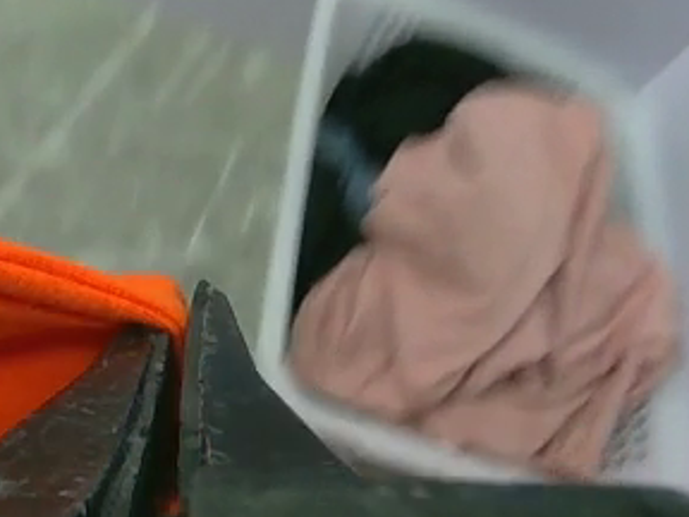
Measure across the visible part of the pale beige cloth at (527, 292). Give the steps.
Real span ≈ 20.1 cm
Edges: (375, 198), (662, 376)
Span in pixels = √((662 - 375)² + (376 - 198)²) = 338 px
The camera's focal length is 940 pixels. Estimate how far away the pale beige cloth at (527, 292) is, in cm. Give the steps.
Distance from the camera = focal length × real span / span in pixels = 940 × 20.1 / 338 = 55.9 cm
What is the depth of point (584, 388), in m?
0.56
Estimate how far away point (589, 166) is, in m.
0.57
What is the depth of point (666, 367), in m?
0.56
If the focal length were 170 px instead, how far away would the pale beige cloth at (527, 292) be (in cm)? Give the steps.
Distance from the camera = focal length × real span / span in pixels = 170 × 20.1 / 338 = 10.1 cm
